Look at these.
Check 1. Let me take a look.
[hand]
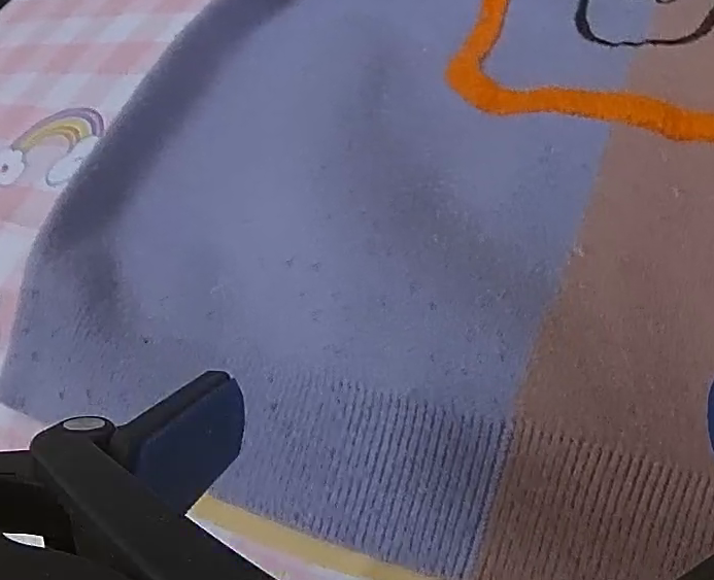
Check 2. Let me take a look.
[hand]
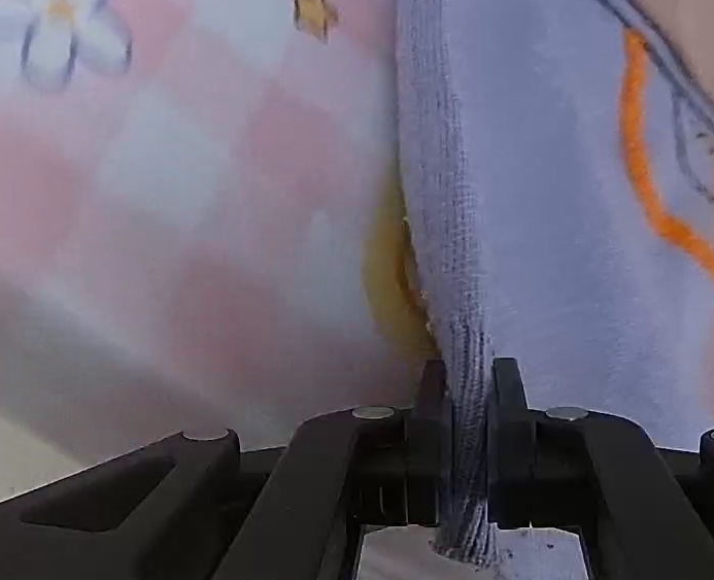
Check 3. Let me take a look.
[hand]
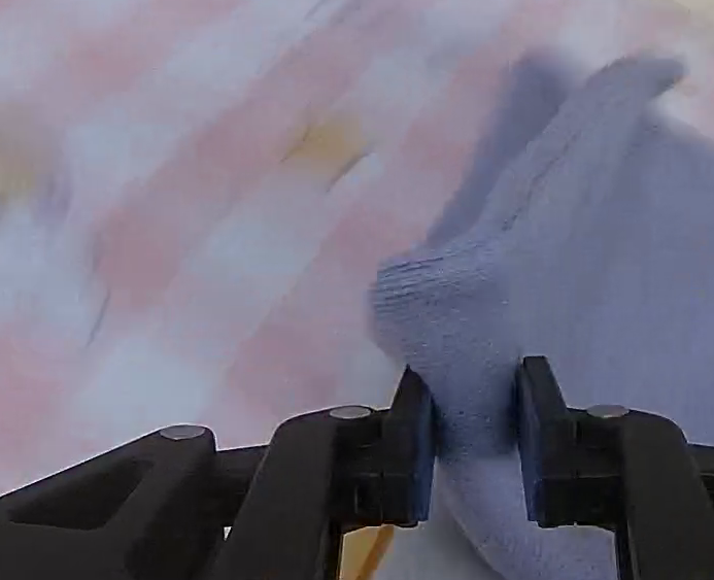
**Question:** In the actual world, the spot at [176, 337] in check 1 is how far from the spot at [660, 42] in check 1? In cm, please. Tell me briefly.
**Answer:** Somewhere around 20.0 cm.

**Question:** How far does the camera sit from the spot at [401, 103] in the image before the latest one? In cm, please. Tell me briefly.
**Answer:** Looks like 20.5 cm.

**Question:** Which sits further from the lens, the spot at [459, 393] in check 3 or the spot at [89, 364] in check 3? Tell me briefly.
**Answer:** Probably the spot at [89, 364] in check 3.

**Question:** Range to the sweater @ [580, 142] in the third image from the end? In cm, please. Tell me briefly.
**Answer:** 23.9 cm.

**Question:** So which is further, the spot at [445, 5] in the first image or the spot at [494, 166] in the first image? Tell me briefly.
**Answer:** The spot at [445, 5] in the first image, I'd say.

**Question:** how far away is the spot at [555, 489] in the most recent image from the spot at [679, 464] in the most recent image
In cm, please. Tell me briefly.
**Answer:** Best guess: 1.7 cm.

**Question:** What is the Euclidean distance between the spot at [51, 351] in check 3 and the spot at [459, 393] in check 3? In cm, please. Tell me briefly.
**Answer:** Just about 10.5 cm.

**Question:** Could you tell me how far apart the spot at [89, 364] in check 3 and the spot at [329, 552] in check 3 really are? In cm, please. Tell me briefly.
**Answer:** Around 12.5 cm.

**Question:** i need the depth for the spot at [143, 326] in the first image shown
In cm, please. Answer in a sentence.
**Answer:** It's 25.2 cm away.

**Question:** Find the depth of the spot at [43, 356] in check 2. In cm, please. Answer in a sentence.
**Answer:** The depth is 13.9 cm.

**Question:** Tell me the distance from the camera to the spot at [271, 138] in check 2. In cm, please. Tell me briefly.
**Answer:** Depth: 18.5 cm.

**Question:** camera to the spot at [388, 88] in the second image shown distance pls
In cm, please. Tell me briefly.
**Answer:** Depth: 21.4 cm.

